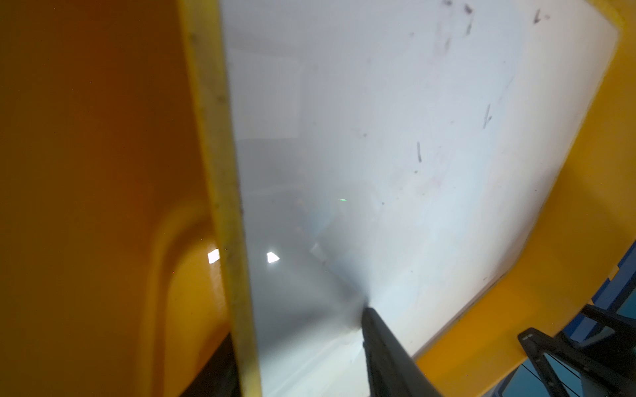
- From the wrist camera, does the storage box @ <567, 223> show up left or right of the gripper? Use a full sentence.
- To bring the tool in line with the storage box @ <567, 223>, nudge it right.
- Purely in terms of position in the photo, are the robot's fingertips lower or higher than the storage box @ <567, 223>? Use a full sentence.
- In the photo, the robot's fingertips appear lower than the storage box @ <567, 223>.
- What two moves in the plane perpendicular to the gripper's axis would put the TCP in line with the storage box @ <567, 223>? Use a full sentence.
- To center the storage box @ <567, 223> on the tool axis, the gripper moves 242 millimeters to the right and 29 millimeters down.
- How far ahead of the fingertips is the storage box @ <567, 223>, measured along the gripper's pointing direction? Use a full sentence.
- The forward distance from the fingertips along the gripper's pointing direction to the storage box @ <567, 223> is 113 millimeters.
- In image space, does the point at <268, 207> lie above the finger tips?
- Yes.
